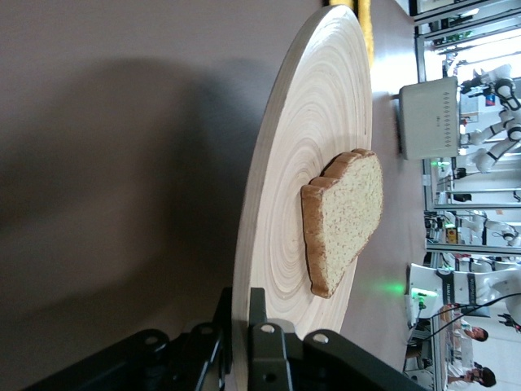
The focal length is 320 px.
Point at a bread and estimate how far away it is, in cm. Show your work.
Pixel: (346, 215)
Edge pixels: (339, 154), (345, 272)
Span in the image = √((345 − 339)² + (272 − 154)²) = 118 px
Real span ≈ 10.9 cm
Depth = focal length × real span / span in the image = 320 × 10.9 / 118 = 29.6 cm
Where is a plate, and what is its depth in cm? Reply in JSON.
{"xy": [281, 204], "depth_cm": 21.3}
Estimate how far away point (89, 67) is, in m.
0.173
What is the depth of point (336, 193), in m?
0.254
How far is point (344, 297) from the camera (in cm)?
33.6
